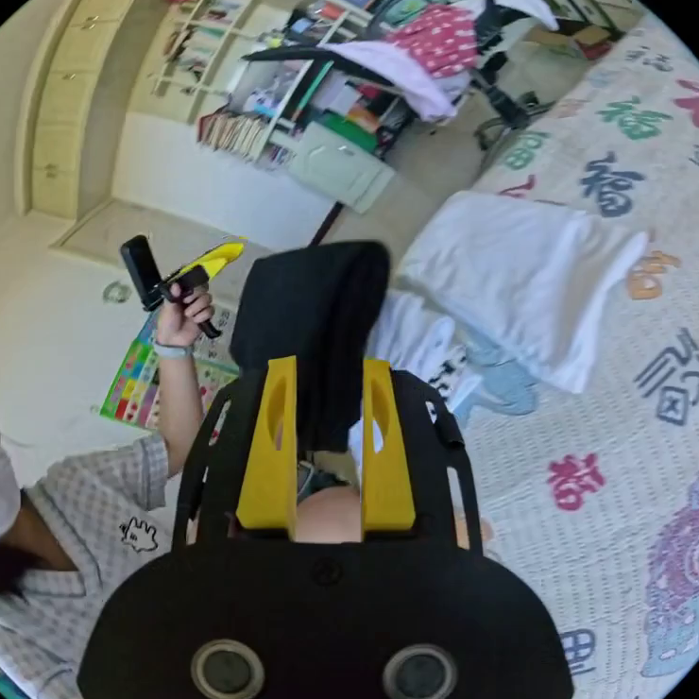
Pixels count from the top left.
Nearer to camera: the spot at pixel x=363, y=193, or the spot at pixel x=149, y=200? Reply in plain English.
The nearer one is the spot at pixel x=363, y=193.
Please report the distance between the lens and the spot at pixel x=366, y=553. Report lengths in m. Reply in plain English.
About 0.04 metres from the camera.
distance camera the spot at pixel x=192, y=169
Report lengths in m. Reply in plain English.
About 1.59 metres from the camera.
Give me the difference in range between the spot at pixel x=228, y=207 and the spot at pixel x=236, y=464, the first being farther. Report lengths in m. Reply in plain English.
Approximately 1.83 metres.
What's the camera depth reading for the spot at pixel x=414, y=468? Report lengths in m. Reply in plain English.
That's 0.07 metres.
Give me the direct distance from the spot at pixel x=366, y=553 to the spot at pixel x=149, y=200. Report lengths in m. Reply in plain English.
approx 2.76 metres
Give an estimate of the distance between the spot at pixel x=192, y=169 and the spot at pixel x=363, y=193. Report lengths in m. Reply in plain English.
Somewhere around 1.39 metres.
